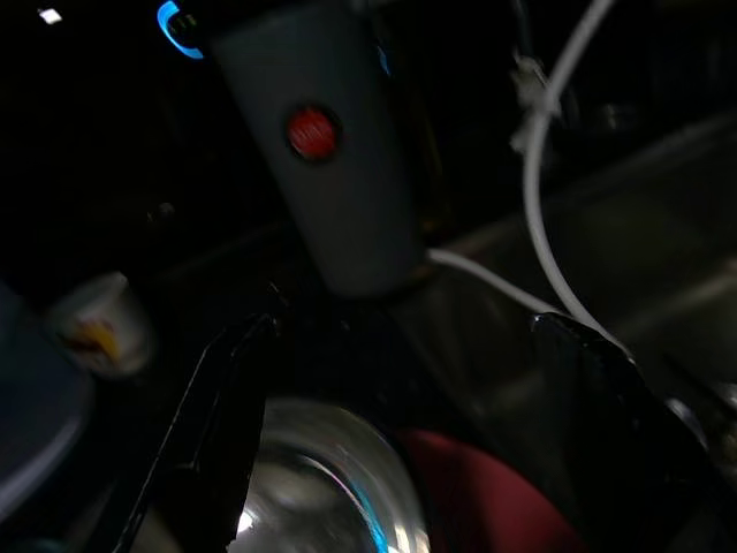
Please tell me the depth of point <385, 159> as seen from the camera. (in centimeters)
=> 38.7 cm.
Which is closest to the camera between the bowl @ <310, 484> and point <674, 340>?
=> The bowl @ <310, 484>.
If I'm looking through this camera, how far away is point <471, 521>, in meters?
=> 0.219 m.
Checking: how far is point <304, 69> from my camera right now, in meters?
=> 0.336 m.
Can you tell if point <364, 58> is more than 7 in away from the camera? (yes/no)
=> Yes.
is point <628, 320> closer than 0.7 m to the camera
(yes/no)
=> Yes.
